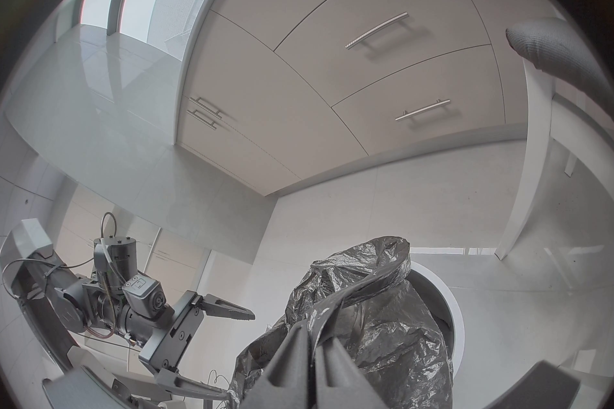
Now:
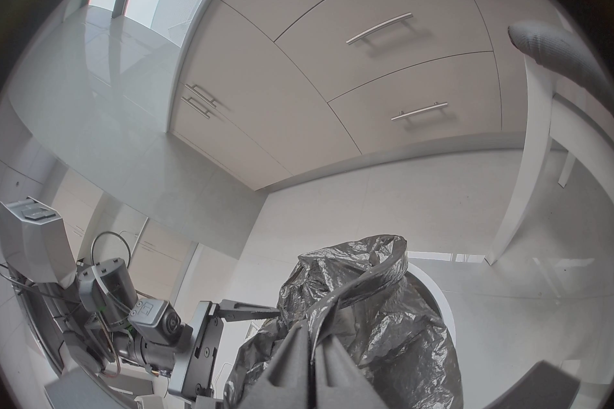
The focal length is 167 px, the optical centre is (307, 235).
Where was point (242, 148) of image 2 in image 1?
[250, 155]
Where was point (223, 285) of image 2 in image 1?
[238, 290]
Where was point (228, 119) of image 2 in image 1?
[234, 129]
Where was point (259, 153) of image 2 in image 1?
[267, 160]
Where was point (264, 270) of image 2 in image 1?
[278, 274]
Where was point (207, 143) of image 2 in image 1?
[215, 153]
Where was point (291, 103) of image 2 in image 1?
[295, 110]
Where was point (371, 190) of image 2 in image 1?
[380, 190]
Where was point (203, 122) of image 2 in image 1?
[210, 133]
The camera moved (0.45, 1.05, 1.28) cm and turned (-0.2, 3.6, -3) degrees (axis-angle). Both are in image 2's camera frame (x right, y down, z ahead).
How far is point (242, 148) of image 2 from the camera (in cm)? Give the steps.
Match in image 1: (250, 155)
Lens distortion: too large to triangulate
Depth by eye ≈ 69.7 cm
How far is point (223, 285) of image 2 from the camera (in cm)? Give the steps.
Match in image 1: (238, 290)
Lens distortion: too large to triangulate
Depth by eye ≈ 103.8 cm
